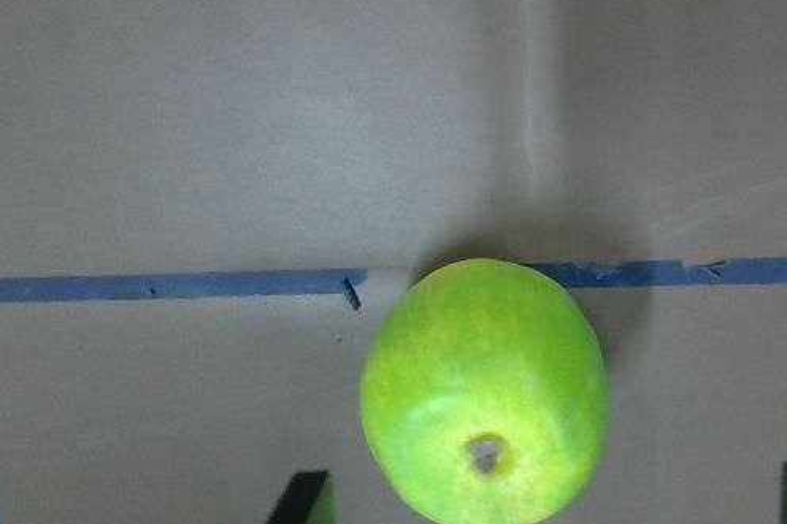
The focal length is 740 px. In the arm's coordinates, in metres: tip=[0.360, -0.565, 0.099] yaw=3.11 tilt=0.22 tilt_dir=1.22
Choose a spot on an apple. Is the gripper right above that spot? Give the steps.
Apple: pixel (486, 385)
Going straight down, the gripper lands at: (552, 380)
Error right in the picture ≈ -0.018 m
Error up in the picture ≈ -0.002 m
Picture right, in the arm's axes = (cos(yaw), sin(yaw)) = (cos(3.11), sin(3.11)) = (-1.000, 0.032)
Picture up, in the arm's axes = (-sin(yaw), cos(yaw)) = (-0.032, -1.000)
Move = error right · picture right + error up · picture up = -0.018 · (-1.000, 0.032) + (-0.002) · (-0.032, -1.000) = (0.018, 0.001) m
New position = tip + move = (0.360, -0.565) + (0.018, 0.001) = (0.378, -0.564) m
Distance to move = √(0.018² + 0.001²) = 0.018 m
Lined up (within 0.02 m)? 0.018 < 0.02, so yes
